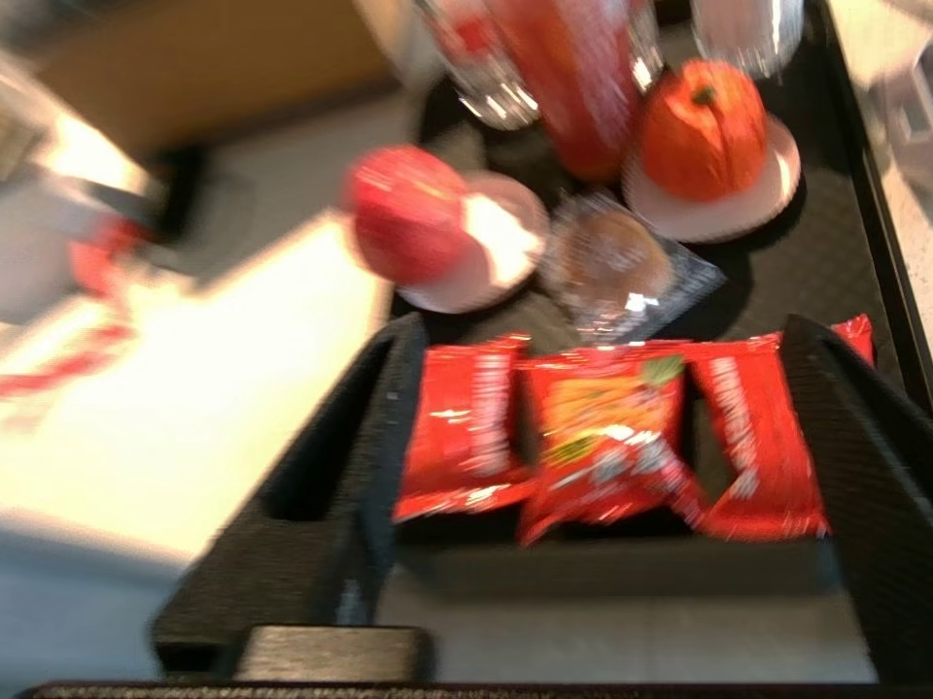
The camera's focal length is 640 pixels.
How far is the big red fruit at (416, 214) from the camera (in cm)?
39.5
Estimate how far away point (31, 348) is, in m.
0.556
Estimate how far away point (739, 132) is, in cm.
35.0
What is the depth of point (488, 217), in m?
0.440
